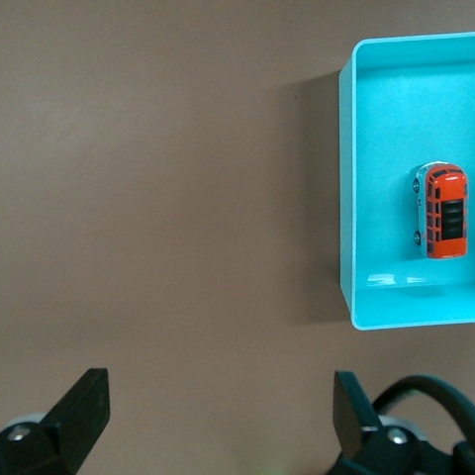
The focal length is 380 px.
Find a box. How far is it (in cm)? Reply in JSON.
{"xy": [396, 140], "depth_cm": 49.8}
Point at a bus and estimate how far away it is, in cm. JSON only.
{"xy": [447, 210], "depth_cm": 45.1}
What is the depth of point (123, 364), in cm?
57.6
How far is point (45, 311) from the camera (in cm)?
55.4
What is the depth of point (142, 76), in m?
0.475
